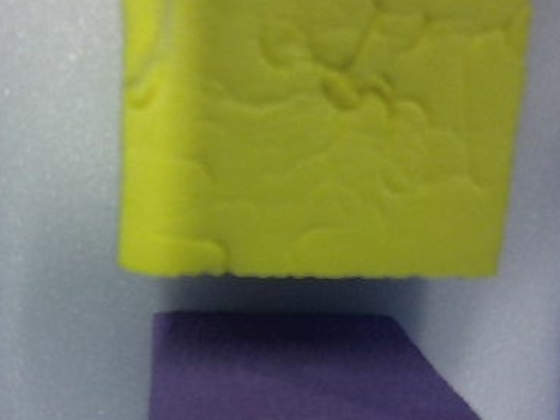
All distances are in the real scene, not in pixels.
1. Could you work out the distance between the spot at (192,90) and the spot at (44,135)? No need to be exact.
The Euclidean distance from the spot at (192,90) to the spot at (44,135) measures 69 mm.
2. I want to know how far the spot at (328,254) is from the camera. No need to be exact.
The photo places the spot at (328,254) at a depth of 106 mm.
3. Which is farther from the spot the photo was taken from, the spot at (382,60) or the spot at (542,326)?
Given the spot at (382,60) and the spot at (542,326), the farther one from the lens is the spot at (542,326).
